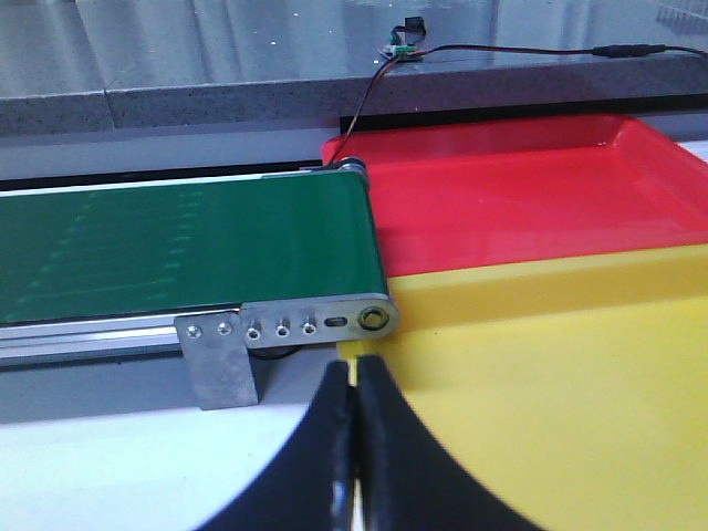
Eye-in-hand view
pixel (485,396) z-depth (millimeters): 307
range to pixel (583,351) (millimeters): 332
farther from camera (the yellow tray at (574,377) vs the red tray at (520,189)): red tray
deeper object, pixel (631,138) vs pixel (606,361): pixel (631,138)
pixel (174,108) minus pixel (326,511) depth (millimeters): 466
measured distance the yellow tray at (574,377) to the red tray at (520,189) (millimeters): 242
